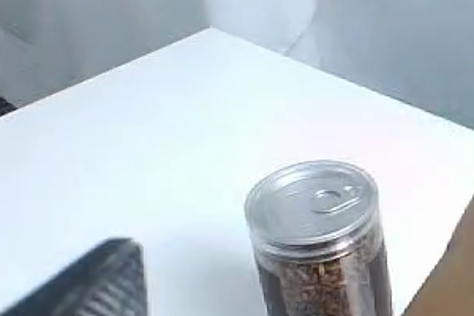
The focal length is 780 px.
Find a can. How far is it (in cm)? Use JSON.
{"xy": [323, 277], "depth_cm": 40.0}
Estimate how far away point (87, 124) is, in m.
0.82
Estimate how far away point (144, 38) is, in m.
1.57
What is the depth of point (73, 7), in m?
1.79
